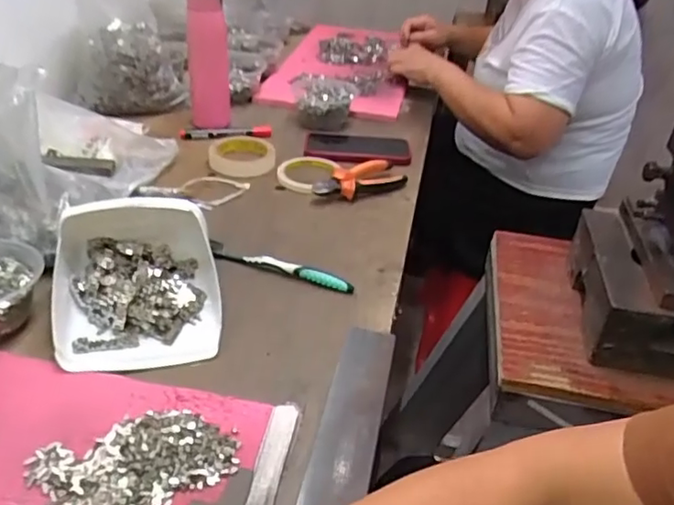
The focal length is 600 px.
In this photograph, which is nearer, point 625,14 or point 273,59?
point 625,14

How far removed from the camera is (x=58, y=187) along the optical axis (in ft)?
2.203

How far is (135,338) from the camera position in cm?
56.2

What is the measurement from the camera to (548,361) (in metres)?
0.643

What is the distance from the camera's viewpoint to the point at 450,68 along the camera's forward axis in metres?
1.198

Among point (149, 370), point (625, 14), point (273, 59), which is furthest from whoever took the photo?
point (273, 59)

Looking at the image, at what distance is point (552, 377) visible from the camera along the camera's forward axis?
0.622 meters

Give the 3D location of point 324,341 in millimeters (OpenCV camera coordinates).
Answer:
(-12, 88, 589)

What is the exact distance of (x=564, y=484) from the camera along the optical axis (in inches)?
14.06

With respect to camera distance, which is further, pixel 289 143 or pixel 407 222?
pixel 289 143

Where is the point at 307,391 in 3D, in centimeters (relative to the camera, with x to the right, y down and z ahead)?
(-2.7, 12.3, 53.4)

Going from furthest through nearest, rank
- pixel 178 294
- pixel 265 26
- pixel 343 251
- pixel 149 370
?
1. pixel 265 26
2. pixel 343 251
3. pixel 178 294
4. pixel 149 370

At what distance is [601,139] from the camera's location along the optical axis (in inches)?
45.17

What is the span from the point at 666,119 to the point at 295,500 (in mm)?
1845

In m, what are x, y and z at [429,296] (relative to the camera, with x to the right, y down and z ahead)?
(0.277, 0.133, 1.795)

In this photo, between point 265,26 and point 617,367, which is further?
point 265,26

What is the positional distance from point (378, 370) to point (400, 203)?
32.9cm

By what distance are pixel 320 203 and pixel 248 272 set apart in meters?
0.177

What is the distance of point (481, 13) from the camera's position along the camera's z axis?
1.989 m

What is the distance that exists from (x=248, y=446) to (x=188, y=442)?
0.047m

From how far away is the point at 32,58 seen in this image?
1.134 meters

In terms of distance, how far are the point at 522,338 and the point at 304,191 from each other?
353 millimetres

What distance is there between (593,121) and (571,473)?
0.917m
